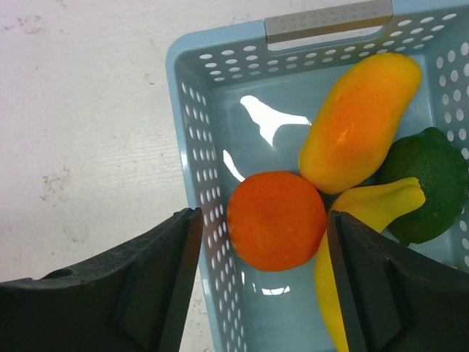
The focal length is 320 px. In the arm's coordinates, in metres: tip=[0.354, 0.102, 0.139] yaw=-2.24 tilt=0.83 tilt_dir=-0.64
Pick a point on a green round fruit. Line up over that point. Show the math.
Green round fruit: at (427, 184)
Where the gripper would land: (268, 198)
Error right in the picture: about 0.113 m
Error up in the picture: about 0.008 m
Picture right, in the arm's axes = (cos(yaw), sin(yaw)) = (cos(-2.24), sin(-2.24)) = (-0.620, -0.784)
Picture up, in the arm's axes = (-sin(yaw), cos(yaw)) = (0.784, -0.620)
Move = error right * picture right + error up * picture up = 0.113 * (-0.620, -0.784) + 0.008 * (0.784, -0.620) = (-0.064, -0.094) m
New position = tip + move = (0.354, 0.102) + (-0.064, -0.094) = (0.290, 0.008) m
Distance to move = sqrt((-0.064)^2 + (-0.094)^2) = 0.114 m
Already lined up (within 0.02 m)? 0.114 >= 0.02, so no
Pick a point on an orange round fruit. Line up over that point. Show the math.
Orange round fruit: at (275, 221)
Where the gripper would land: (268, 198)
Error right in the picture: about 0.005 m
Error up in the picture: about -0.015 m
Picture right, in the arm's axes = (cos(yaw), sin(yaw)) = (cos(-2.24), sin(-2.24)) = (-0.620, -0.784)
Picture up, in the arm's axes = (-sin(yaw), cos(yaw)) = (0.784, -0.620)
Move = error right * picture right + error up * picture up = 0.005 * (-0.620, -0.784) + (-0.015) * (0.784, -0.620) = (-0.015, 0.005) m
New position = tip + move = (0.354, 0.102) + (-0.015, 0.005) = (0.339, 0.107) m
Distance to move = sqrt((-0.015)^2 + 0.005^2) = 0.016 m
Already lined up (within 0.02 m)? 0.016 < 0.02, so yes
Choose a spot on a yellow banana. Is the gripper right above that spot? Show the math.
Yellow banana: at (372, 209)
Where the gripper would land: (268, 198)
Error right in the picture: about 0.068 m
Error up in the picture: about -0.006 m
Picture right, in the arm's axes = (cos(yaw), sin(yaw)) = (cos(-2.24), sin(-2.24)) = (-0.620, -0.784)
Picture up, in the arm's axes = (-sin(yaw), cos(yaw)) = (0.784, -0.620)
Move = error right * picture right + error up * picture up = 0.068 * (-0.620, -0.784) + (-0.006) * (0.784, -0.620) = (-0.047, -0.050) m
New position = tip + move = (0.354, 0.102) + (-0.047, -0.050) = (0.307, 0.052) m
Distance to move = sqrt((-0.047)^2 + (-0.050)^2) = 0.069 m
Lined up (within 0.02 m)? 0.069 >= 0.02, so no
